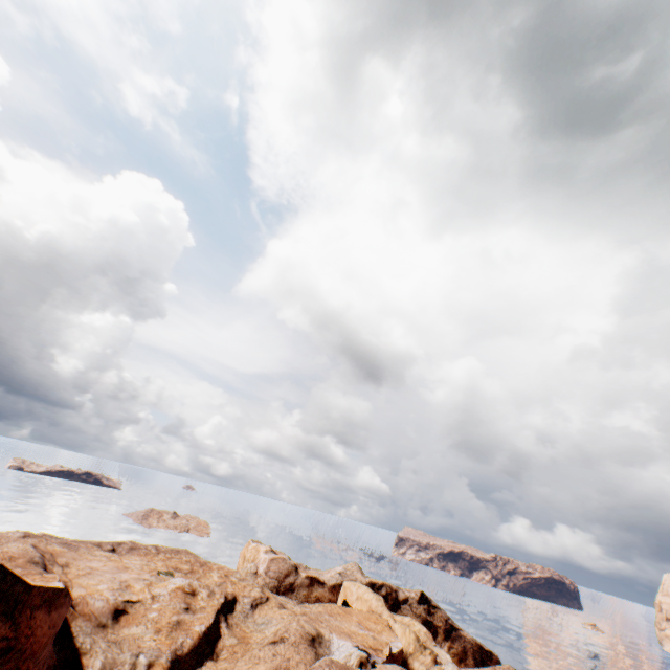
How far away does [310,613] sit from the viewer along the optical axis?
141 feet

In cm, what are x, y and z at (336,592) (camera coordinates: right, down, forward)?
(28, 4567, 5953)

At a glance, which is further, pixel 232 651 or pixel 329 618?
pixel 329 618

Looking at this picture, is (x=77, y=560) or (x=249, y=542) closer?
(x=77, y=560)

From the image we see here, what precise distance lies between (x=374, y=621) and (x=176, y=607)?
95.7ft

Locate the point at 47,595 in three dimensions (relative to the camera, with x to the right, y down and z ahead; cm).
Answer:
(-1253, 1134, 1460)

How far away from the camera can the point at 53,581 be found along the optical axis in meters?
18.1

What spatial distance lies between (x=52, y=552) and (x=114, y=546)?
19591 mm

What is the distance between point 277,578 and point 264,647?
108 feet

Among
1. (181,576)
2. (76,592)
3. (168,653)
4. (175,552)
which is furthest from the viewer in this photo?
(175,552)

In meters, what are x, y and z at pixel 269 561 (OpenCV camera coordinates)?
(-11.47, 39.75, 58.75)

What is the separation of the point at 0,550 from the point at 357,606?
4831 cm

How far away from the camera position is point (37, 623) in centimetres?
1397

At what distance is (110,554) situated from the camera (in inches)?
1591

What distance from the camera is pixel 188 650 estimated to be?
2547 cm

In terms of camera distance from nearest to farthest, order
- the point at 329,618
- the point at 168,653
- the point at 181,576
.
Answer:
the point at 168,653 → the point at 329,618 → the point at 181,576

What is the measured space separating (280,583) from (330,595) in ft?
30.6

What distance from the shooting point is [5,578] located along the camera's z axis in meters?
12.6

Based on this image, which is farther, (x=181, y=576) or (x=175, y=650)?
(x=181, y=576)

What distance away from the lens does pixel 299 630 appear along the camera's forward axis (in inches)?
1133

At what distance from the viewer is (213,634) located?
28953mm

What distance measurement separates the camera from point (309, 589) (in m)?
57.5

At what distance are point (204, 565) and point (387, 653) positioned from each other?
121 feet
